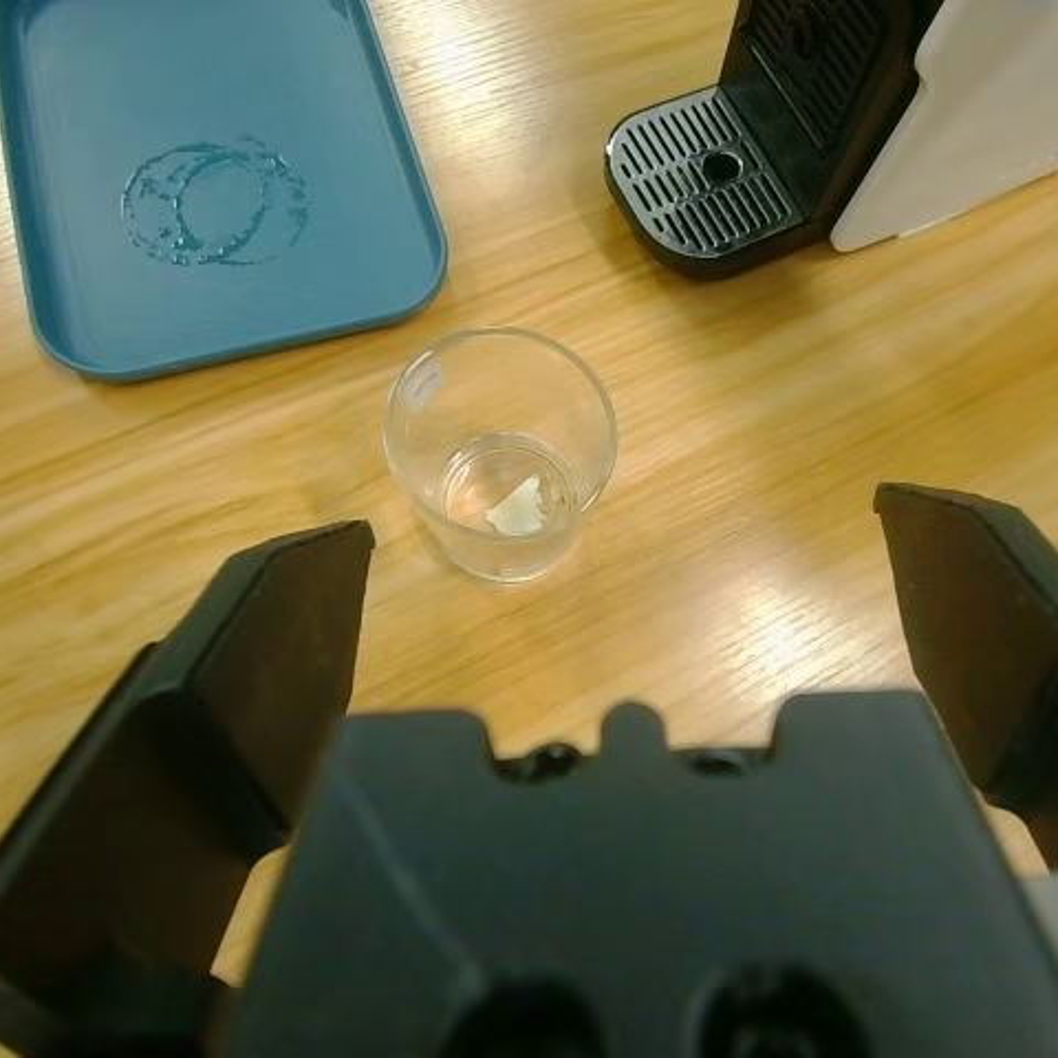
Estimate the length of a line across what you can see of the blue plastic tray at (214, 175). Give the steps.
Actual size ~ 17.2 cm
Edge pixels: (12, 198), (408, 137)
Size in pixels = sqrt((408 - 12)**2 + (198 - 137)**2) = 401 px
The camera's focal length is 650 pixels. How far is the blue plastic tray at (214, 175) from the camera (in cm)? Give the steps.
Distance = focal length * actual size / size in pixels = 650 * 17.2 / 401 = 27.9 cm
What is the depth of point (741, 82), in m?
0.30
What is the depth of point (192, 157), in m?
0.29
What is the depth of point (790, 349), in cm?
32.0
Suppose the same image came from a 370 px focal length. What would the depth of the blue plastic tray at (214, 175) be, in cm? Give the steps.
Distance = focal length * actual size / size in pixels = 370 * 17.2 / 401 = 15.9 cm
